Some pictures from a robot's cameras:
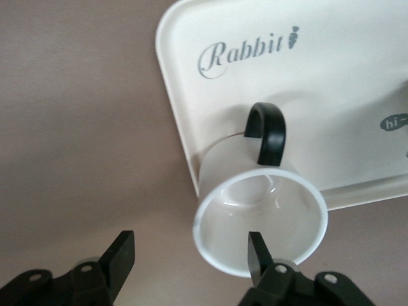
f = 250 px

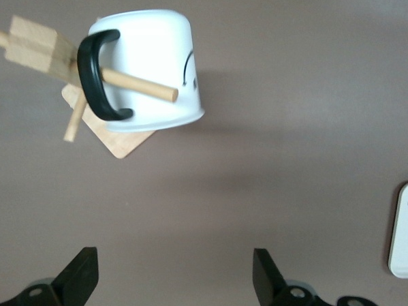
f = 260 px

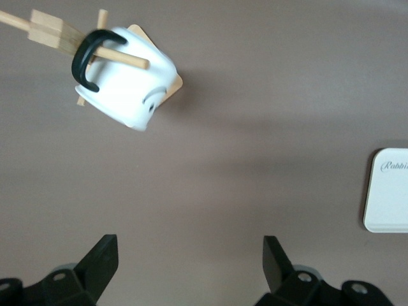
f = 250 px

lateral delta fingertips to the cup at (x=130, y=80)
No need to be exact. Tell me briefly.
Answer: Around 0.07 metres to the left.
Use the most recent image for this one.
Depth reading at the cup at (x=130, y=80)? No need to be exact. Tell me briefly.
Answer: Depth: 0.26 metres.
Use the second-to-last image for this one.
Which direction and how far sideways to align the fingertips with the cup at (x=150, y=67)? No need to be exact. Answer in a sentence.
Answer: I'd say 0.02 metres to the left.
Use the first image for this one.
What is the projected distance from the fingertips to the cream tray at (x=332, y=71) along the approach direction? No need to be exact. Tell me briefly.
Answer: 0.06 metres in the pointing direction.
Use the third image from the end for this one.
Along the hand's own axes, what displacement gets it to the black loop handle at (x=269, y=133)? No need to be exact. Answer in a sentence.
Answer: The fingertips need to go 0.05 metres to the right, 0.08 metres up and 0.00 metres forward.
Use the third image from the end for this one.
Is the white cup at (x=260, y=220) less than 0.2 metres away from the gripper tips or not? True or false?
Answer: True.
